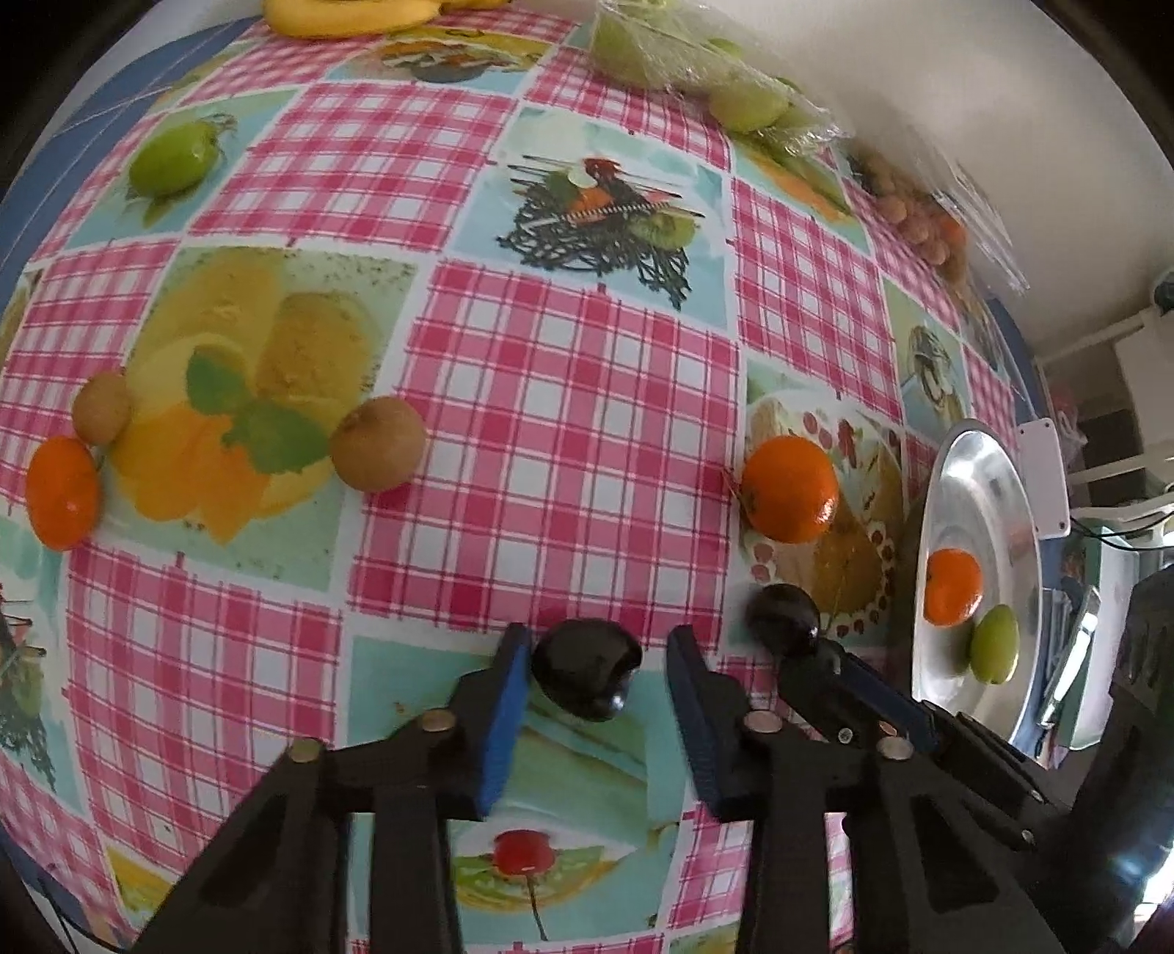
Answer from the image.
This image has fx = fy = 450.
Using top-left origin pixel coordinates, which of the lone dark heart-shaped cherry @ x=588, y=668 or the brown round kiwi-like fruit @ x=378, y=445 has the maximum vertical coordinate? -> the lone dark heart-shaped cherry
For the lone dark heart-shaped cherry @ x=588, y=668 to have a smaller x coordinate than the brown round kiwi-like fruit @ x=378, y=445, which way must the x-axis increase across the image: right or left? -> left
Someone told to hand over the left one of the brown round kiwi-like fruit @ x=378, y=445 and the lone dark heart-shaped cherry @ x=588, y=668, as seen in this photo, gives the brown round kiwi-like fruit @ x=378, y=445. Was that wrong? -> no
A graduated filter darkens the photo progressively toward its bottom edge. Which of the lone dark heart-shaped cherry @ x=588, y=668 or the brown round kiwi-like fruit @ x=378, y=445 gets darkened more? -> the lone dark heart-shaped cherry
